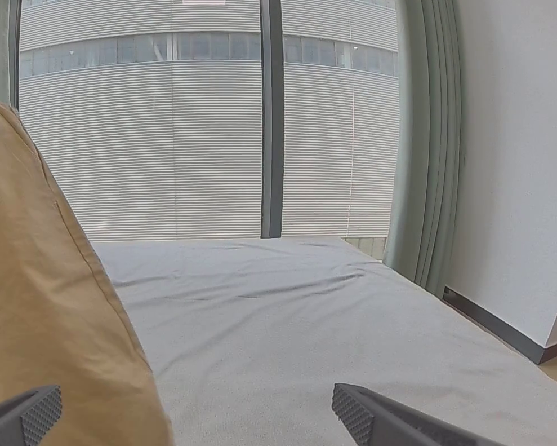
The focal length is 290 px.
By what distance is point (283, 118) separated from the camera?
57.04 inches

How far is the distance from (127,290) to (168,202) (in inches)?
30.24

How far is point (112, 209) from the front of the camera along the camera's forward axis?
54.59 inches

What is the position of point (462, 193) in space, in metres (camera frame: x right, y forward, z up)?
(1.075, 1.644, 0.175)

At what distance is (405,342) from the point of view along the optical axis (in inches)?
25.93

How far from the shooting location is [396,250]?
5.398 ft

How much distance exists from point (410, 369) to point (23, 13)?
7.531ft

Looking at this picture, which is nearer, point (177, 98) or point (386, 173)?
point (177, 98)

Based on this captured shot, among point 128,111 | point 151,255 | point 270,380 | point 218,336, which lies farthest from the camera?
point 128,111

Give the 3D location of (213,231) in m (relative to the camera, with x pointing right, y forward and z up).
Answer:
(-0.351, 1.580, -0.045)

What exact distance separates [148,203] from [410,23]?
1.74 metres

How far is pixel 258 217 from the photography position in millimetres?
1647

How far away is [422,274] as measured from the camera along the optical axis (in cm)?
170.4

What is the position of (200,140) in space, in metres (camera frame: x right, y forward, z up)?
(-0.393, 1.479, 0.440)

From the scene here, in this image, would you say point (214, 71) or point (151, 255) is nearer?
point (151, 255)

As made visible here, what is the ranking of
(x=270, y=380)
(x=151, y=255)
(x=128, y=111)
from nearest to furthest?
(x=270, y=380) < (x=151, y=255) < (x=128, y=111)

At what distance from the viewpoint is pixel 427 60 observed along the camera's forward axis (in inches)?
58.37

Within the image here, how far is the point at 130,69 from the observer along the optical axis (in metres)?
1.30

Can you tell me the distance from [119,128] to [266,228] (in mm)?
944

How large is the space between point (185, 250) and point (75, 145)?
2.782ft

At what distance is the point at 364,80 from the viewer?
1.57m

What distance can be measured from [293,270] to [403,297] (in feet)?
1.27

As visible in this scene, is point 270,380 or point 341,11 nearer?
point 270,380
